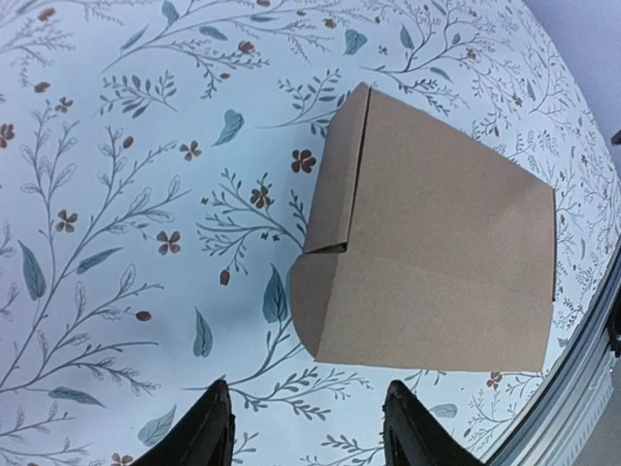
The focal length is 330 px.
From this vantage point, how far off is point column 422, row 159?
16.6 cm

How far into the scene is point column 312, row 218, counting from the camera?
18.6 cm

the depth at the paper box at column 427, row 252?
15.7 cm

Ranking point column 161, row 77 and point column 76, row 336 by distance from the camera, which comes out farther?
Point column 161, row 77

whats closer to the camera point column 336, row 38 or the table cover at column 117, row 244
The table cover at column 117, row 244

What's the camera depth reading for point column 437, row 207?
16.4 cm

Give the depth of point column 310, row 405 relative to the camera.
17.5 cm

